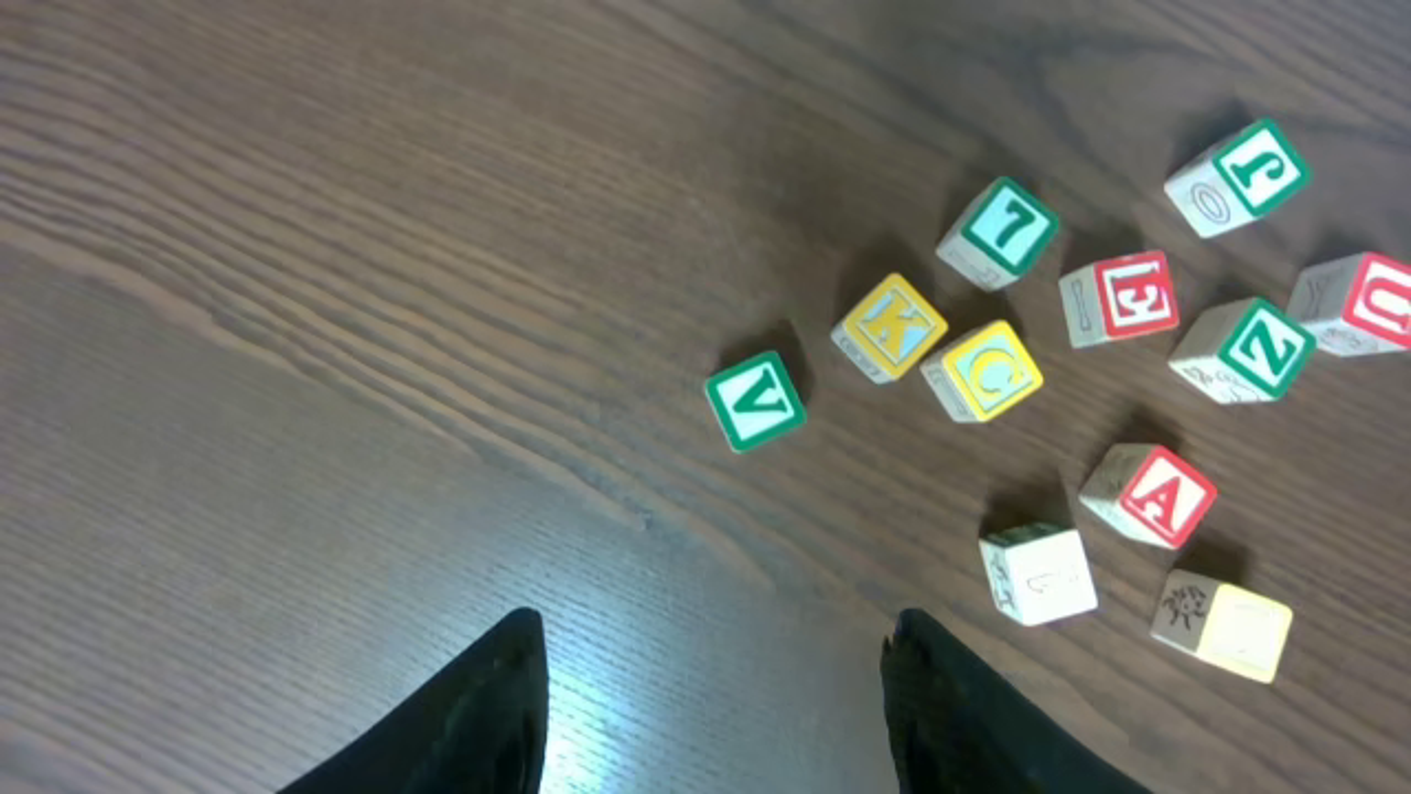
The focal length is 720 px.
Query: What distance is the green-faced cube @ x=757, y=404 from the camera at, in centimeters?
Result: approximately 27.0 centimeters
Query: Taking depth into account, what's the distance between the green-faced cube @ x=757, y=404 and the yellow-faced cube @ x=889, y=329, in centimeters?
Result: approximately 5.8 centimeters
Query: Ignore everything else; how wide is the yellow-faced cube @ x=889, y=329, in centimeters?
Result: approximately 3.5 centimeters
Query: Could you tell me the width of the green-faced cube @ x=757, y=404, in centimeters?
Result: approximately 3.1 centimeters
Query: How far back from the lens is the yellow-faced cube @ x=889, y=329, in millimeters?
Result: approximately 271 millimeters
